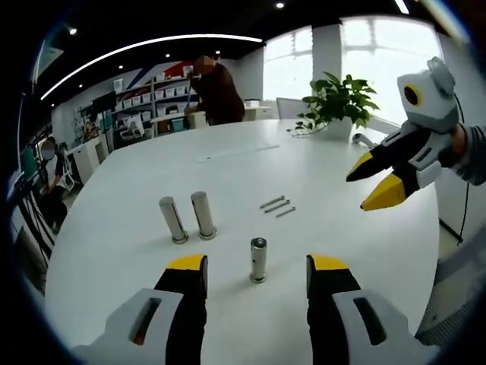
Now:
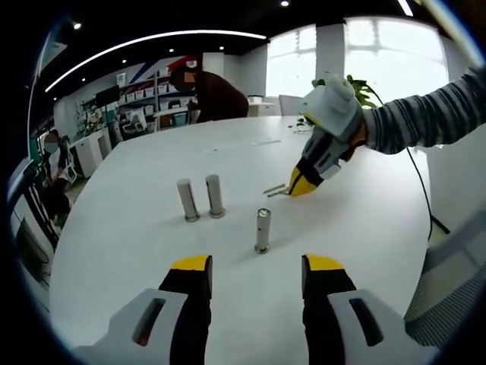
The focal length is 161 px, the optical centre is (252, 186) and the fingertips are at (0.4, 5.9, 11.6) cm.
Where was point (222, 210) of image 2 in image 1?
[213, 230]
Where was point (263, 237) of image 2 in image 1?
[259, 266]
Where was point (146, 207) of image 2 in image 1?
[133, 224]
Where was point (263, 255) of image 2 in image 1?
[260, 284]
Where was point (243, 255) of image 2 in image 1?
[238, 284]
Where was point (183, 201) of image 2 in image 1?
[168, 222]
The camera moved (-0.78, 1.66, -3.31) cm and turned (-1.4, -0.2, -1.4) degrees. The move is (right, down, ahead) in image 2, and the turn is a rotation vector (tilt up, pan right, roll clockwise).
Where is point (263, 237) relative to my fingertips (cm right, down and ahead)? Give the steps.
Same point in image 1: (259, 266)
Lens distortion: too large to triangulate
Depth ≈ 17.4 cm
Right of the camera ≈ 1.2 cm
Down from the camera ≈ 5.7 cm
Offset = (right, down, depth) − fingertips = (1.2, 5.7, 17.4) − (0.4, 5.9, 11.6) = (0.8, -0.2, 5.8) cm
Between the fingers? no
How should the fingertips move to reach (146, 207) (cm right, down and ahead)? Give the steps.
Same point in image 1: (133, 224)
Lens distortion: too large to triangulate
Depth ≈ 25.2 cm
Right of the camera ≈ -20.0 cm
Down from the camera ≈ 3.9 cm
Offset = (right, down, depth) − fingertips = (-20.0, 3.9, 25.2) − (0.4, 5.9, 11.6) = (-20.4, -2.0, 13.6) cm
Between the fingers? no
